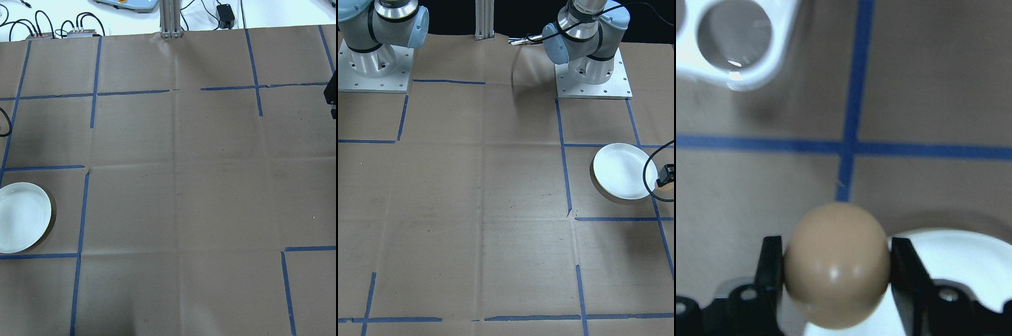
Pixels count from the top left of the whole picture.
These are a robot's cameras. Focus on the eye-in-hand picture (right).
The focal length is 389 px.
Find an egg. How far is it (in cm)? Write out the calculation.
Position in the image: (837, 265)
Edge pixels: (784, 265), (888, 265)
Apparent span = 888 - 784 = 104 px
Real span ≈ 3.7 cm
Distance = focal length * real span / apparent span = 389 * 3.7 / 104 = 13.8 cm
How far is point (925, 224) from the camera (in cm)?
27.1
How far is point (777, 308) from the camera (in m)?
0.123
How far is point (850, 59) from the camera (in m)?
0.240
